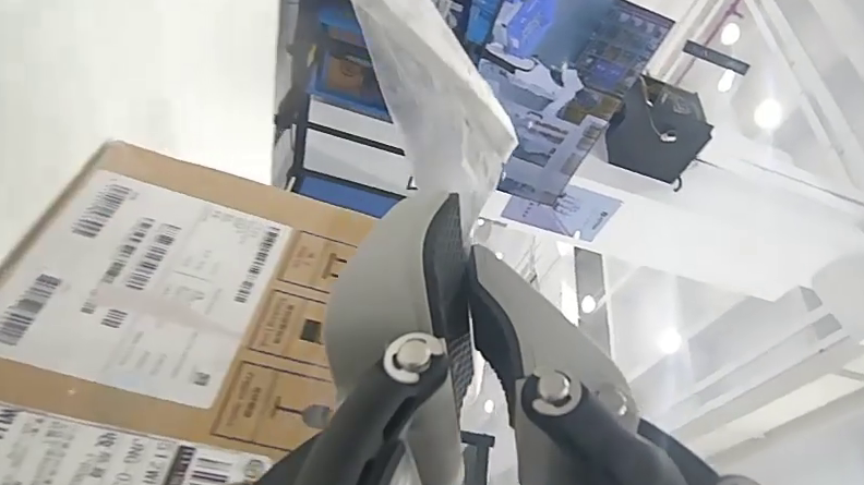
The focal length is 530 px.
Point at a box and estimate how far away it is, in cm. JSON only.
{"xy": [140, 359], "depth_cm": 20.5}
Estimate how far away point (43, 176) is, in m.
0.215
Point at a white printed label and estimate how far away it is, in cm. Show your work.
Pixel: (140, 291)
Opposite edges: (24, 255), (247, 323)
Size in the image = √((247 − 24)² + (323 − 255)²) = 233 px
Physical size ≈ 9.7 cm
Distance = focal length × physical size / size in the image = 530 × 9.7 / 233 = 22.1 cm
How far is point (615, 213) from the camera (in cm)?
431.4
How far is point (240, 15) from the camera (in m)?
0.388
